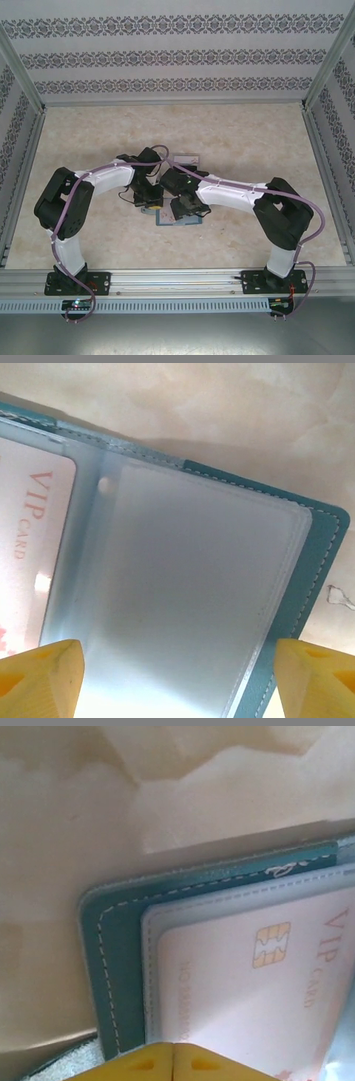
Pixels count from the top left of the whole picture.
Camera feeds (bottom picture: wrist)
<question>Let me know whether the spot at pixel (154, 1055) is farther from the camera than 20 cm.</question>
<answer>Nope</answer>
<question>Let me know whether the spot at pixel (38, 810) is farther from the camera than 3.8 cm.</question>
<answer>Yep</answer>
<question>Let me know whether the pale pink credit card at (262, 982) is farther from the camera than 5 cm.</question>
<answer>Yep</answer>
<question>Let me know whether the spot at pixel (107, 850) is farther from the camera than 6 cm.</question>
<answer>Yep</answer>
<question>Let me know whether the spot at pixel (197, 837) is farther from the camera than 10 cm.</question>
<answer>Nope</answer>
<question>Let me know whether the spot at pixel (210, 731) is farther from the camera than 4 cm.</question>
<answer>Yep</answer>
